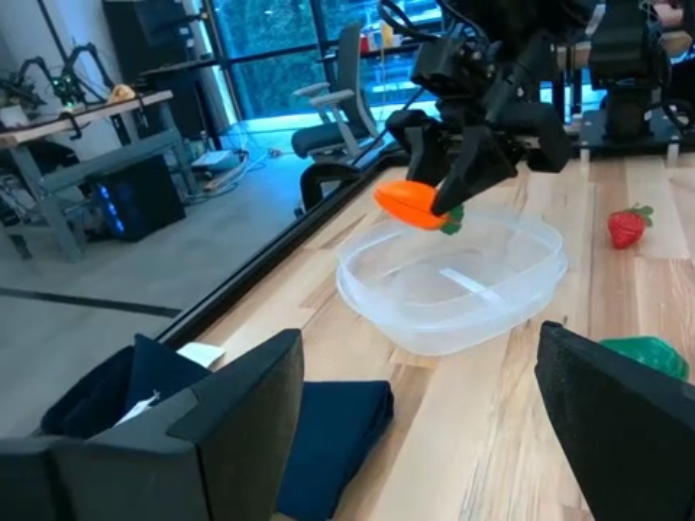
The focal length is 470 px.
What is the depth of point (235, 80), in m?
4.804
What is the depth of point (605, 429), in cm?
7.9
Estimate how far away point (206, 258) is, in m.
2.693
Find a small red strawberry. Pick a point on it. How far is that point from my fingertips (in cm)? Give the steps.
Where the fingertips would meet: pixel (416, 348), depth ≈ 11.0 cm
Small red strawberry: pixel (630, 222), depth ≈ 42.5 cm
Forward = object depth - fingertip depth = 42.5 - 11.0 = 31.5 cm
Right of the fingertips ≈ 22.5 cm
Down from the fingertips ≈ -5.9 cm
Straight-line distance = √(forward² + right² + down²) = √(31.5² + 22.5² + (-5.9)²) = 39.2 cm
